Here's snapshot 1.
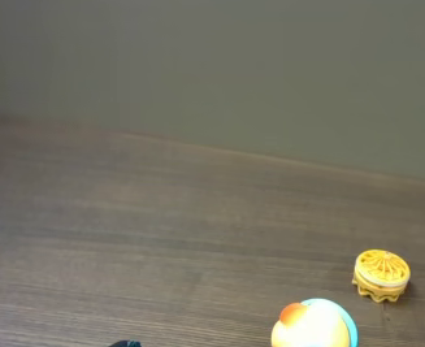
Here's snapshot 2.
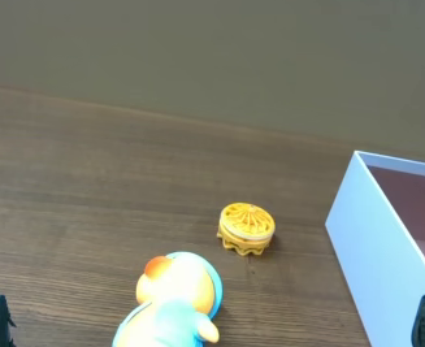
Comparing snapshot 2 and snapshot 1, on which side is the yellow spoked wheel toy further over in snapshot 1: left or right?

right

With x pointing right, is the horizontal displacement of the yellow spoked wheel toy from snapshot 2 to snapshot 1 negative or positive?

positive

